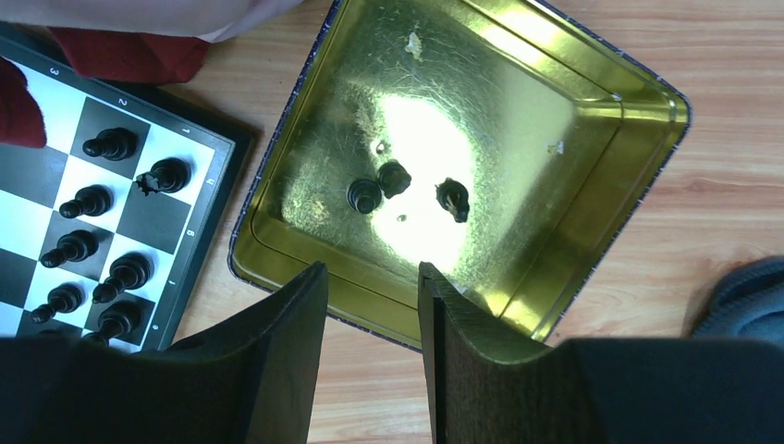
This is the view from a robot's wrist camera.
Measured sideways from the fingers, the position of the gold tin tray at (573, 139) is 11cm right.
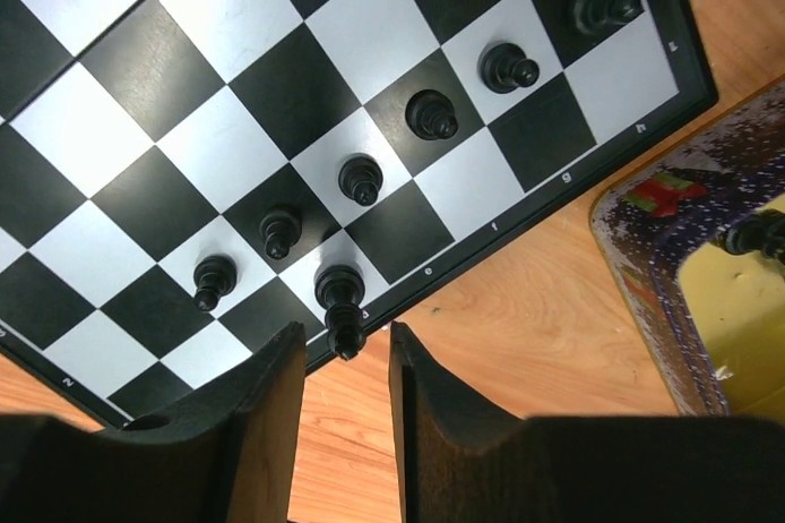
Measured sideways from the fingers, the position of the tray at (762, 317) is 21cm right.
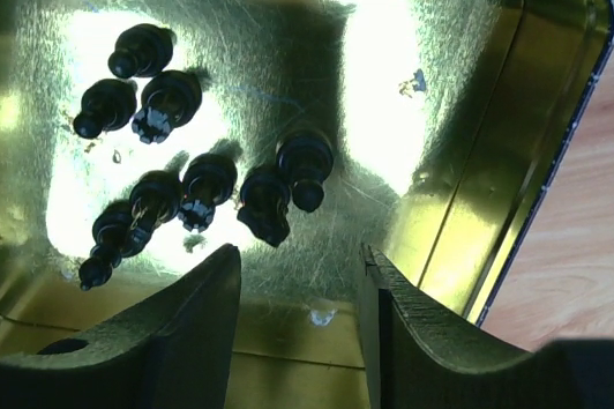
Measured sideways from the fingers, the position of the gold tin tray at (480, 148) is 6cm right.
